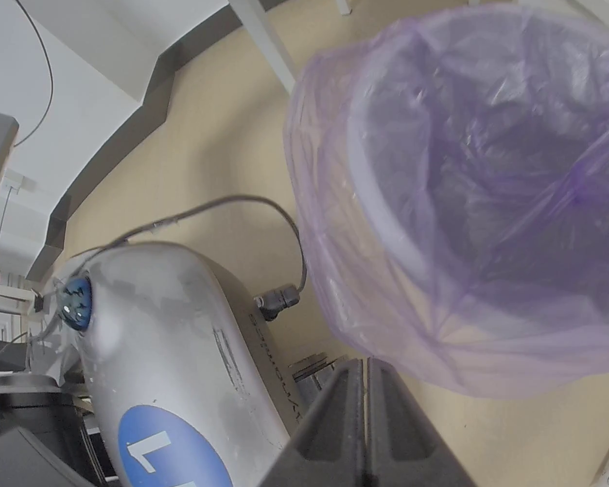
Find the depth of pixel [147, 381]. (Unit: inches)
~5.3 inches
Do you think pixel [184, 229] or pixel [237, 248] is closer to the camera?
pixel [237, 248]
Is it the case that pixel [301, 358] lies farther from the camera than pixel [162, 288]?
yes
